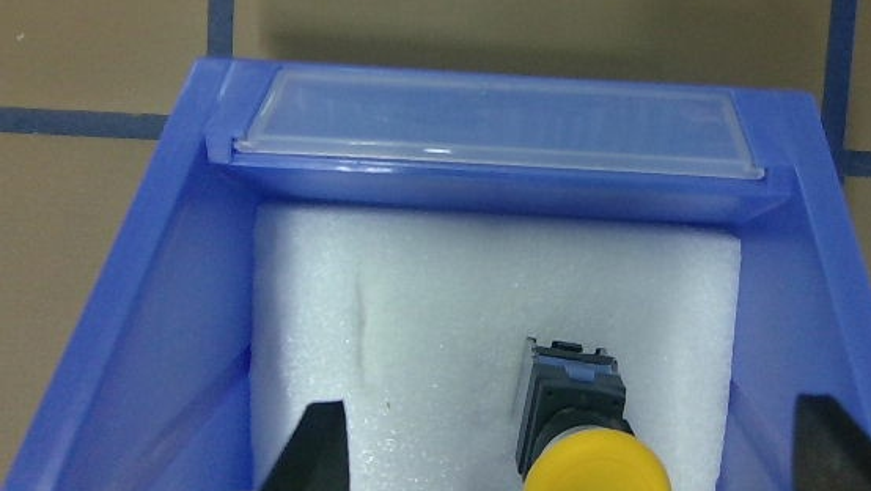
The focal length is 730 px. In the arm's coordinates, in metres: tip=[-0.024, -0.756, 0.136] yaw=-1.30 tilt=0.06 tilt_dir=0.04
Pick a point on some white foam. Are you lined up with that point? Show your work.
White foam: pixel (472, 295)
Spot straight below the gripper: (540, 302)
Offset right in the picture ≈ -0.024 m
Offset up in the picture ≈ 0.003 m
Picture right, in the arm's axes = (cos(yaw), sin(yaw)) = (cos(-1.30), sin(-1.30)) = (0.267, -0.964)
Picture up, in the arm's axes = (-sin(yaw), cos(yaw)) = (0.964, 0.267)
Move = offset right × picture right + offset up × picture up = -0.024 × (0.267, -0.964) + 0.003 × (0.964, 0.267) = (-0.004, 0.024) m
Goal = tip + move = (-0.024, -0.756) + (-0.004, 0.024) = (-0.028, -0.732) m
Length of the move = √((-0.004)² + 0.024²) = 0.024 m
Lined up (within 0.02 m)? 0.024 ≥ 0.02, so no
